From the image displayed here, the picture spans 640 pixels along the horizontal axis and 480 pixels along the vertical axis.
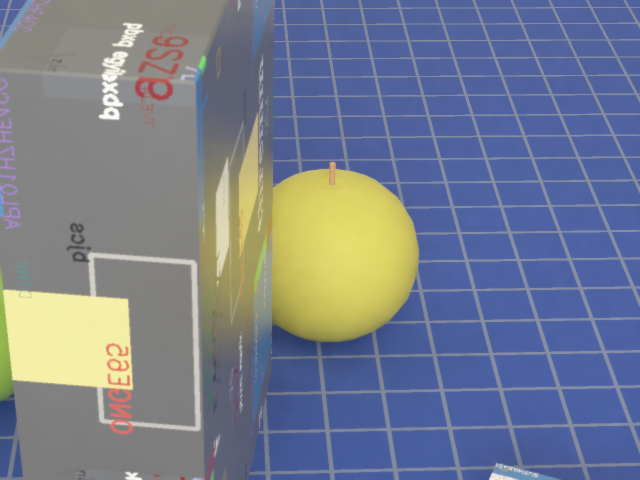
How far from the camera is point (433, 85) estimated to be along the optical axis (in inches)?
35.73

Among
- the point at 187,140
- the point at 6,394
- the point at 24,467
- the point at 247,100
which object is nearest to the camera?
the point at 187,140

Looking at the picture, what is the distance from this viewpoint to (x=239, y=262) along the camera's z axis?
20.64 inches

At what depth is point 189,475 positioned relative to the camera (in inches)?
18.76

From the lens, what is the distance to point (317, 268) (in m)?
0.639

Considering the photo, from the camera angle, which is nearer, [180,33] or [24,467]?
[180,33]

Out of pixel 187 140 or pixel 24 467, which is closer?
pixel 187 140

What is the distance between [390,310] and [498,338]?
0.195ft

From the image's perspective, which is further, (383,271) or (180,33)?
(383,271)

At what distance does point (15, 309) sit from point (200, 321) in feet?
0.182

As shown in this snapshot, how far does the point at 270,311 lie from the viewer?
64.1 centimetres

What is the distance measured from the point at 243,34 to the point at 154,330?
106 millimetres

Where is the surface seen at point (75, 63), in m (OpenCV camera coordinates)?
(-0.066, -0.048, 0.411)

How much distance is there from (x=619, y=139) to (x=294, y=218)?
0.917ft

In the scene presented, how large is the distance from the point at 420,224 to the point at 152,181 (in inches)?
14.36

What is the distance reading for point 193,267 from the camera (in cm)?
43.5

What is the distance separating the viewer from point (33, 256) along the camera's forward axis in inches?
17.26

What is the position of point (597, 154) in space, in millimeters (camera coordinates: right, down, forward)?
(153, -47, 840)

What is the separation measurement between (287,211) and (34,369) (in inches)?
8.24

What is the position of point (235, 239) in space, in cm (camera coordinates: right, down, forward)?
(-2.8, 0.0, 50.9)

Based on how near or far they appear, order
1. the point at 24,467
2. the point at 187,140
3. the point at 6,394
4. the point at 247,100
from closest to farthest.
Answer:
the point at 187,140
the point at 24,467
the point at 247,100
the point at 6,394

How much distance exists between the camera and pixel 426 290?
72.1 centimetres

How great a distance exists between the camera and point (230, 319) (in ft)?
1.678
